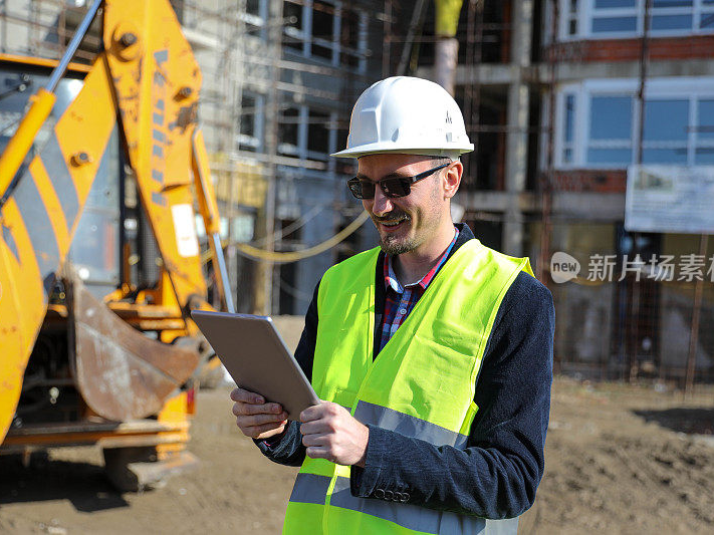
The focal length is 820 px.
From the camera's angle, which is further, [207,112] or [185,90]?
[207,112]

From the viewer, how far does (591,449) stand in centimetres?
850

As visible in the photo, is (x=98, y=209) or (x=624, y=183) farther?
(x=624, y=183)

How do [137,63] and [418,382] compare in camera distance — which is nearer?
[418,382]

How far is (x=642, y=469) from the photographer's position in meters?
7.73

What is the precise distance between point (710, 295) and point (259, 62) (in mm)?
10856

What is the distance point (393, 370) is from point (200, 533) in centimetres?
417

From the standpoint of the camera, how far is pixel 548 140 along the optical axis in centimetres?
1727

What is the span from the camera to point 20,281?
496 cm

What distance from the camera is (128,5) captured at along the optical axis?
5.50m

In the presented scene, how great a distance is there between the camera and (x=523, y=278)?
6.92ft

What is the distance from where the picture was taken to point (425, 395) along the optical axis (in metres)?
1.99

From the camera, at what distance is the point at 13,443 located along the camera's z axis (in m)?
5.51

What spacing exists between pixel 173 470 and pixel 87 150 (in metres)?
2.47

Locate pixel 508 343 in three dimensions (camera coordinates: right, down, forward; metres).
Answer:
(0.37, 0.19, 2.00)

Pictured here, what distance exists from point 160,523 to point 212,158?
1266 centimetres

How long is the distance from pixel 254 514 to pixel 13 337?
230 cm

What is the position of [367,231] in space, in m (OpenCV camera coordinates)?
(0.25, -0.91, 20.51)

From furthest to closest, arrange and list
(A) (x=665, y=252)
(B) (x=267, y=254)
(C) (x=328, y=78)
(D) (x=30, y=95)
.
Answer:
(C) (x=328, y=78)
(B) (x=267, y=254)
(A) (x=665, y=252)
(D) (x=30, y=95)

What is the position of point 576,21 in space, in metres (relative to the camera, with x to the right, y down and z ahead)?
(4.75, -5.32, 17.54)

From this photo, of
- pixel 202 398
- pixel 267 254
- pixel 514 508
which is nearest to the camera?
pixel 514 508

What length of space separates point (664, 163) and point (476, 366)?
15.9m

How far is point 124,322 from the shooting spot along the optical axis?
17.8 ft
